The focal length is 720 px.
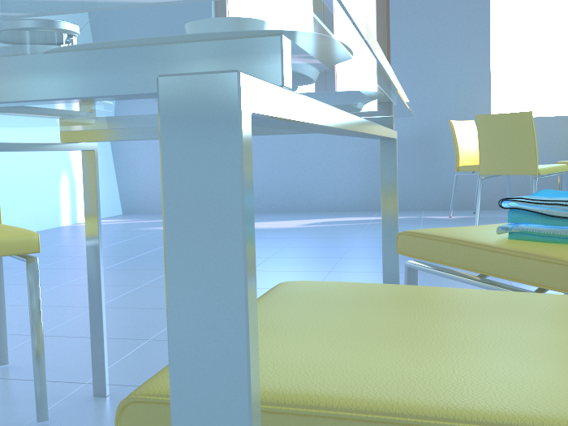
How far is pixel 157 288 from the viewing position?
2806 mm

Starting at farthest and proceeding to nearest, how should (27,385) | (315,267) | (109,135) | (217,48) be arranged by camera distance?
(315,267)
(27,385)
(109,135)
(217,48)

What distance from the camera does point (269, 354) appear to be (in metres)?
0.51

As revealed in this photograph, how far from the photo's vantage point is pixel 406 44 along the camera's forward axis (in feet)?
18.9

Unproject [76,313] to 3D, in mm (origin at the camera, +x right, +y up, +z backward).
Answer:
(-697, -339, -2389)

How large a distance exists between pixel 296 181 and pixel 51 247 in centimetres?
242

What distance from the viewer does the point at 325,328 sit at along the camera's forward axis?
0.59 meters

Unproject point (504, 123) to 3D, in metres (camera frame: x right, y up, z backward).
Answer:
(1.28, 0.52, -4.29)

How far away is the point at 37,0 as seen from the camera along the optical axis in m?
0.27

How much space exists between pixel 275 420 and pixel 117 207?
239 inches

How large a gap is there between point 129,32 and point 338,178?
5.69 metres

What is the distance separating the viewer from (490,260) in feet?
3.46

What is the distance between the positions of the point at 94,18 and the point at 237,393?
6.1 inches

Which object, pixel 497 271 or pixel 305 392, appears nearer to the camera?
pixel 305 392

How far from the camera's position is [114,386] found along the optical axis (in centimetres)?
163

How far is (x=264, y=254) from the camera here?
3.66m

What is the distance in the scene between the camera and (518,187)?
225 inches

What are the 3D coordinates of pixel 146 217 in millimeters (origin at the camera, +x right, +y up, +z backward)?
(-1164, -34, -6030)

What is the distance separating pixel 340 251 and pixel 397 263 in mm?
2307

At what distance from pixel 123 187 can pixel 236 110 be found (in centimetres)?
627

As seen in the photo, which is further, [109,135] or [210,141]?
[109,135]

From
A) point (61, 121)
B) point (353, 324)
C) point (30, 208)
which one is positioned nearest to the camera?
point (353, 324)

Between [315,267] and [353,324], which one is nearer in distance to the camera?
[353,324]
